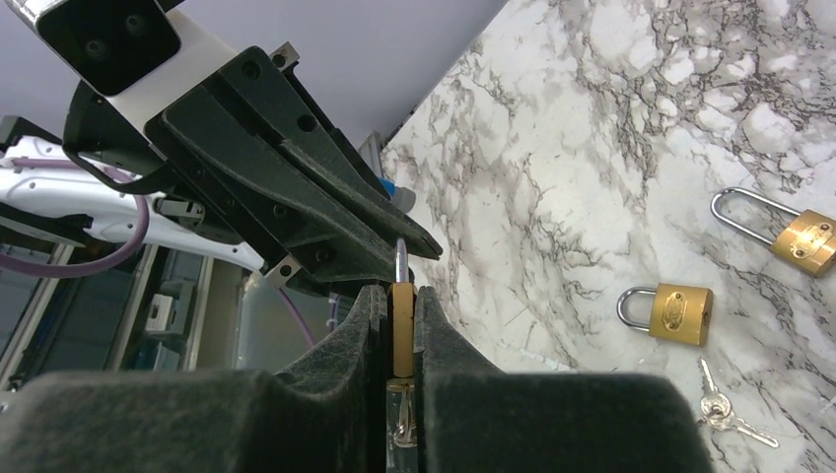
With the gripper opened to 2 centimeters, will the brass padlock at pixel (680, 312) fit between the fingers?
no
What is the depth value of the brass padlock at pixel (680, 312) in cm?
27.1 centimeters
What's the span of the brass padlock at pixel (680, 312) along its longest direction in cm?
6.1 centimeters
